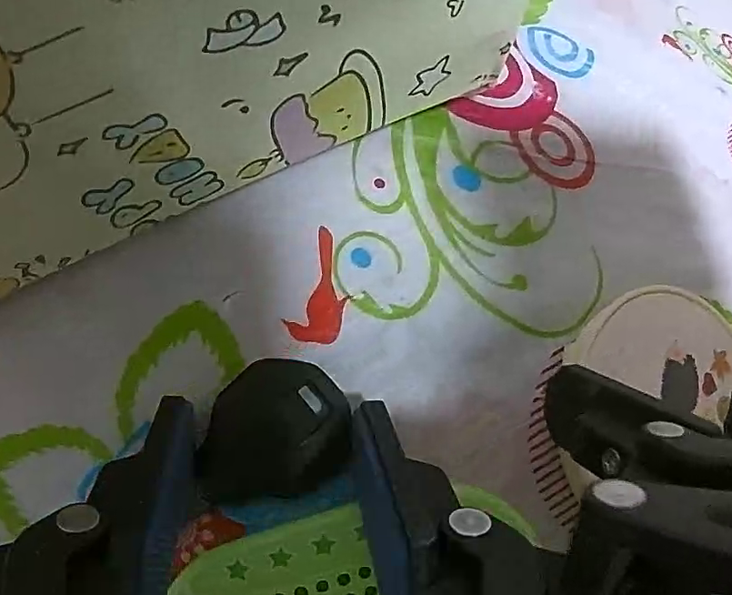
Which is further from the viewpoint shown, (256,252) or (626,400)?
(256,252)

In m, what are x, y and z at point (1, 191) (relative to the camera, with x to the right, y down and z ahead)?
(-0.066, -0.019, 0.085)

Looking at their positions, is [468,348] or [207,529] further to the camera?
[468,348]

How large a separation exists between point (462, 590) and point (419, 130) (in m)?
0.131

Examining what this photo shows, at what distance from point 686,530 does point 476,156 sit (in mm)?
127

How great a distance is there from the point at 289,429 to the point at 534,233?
0.296 feet

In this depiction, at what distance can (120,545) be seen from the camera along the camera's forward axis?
6.7 centimetres

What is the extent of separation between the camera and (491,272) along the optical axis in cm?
15.1

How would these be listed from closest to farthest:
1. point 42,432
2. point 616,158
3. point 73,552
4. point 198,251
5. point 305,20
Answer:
point 73,552
point 305,20
point 42,432
point 198,251
point 616,158

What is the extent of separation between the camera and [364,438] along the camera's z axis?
0.105m

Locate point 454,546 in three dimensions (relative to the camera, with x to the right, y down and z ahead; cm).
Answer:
(1.4, 3.5, 7.3)

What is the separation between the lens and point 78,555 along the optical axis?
2.46 inches

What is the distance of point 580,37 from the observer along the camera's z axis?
0.639 feet

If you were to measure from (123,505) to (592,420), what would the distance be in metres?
0.088

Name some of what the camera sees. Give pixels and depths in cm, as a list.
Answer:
- pale green cartoon-print fabric bin [79,72]: 7.4 cm

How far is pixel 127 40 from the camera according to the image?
2.91 inches

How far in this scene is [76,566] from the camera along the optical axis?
0.204 feet

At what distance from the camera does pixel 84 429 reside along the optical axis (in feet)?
0.389
